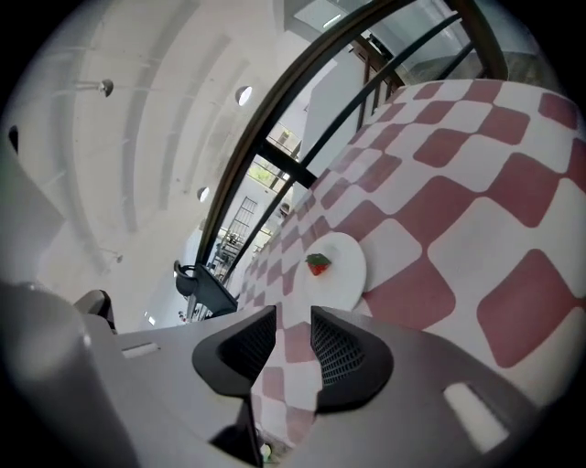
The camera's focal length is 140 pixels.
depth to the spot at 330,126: 40.3cm
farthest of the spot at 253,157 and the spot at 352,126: the spot at 352,126
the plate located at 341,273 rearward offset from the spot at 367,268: 3.2cm
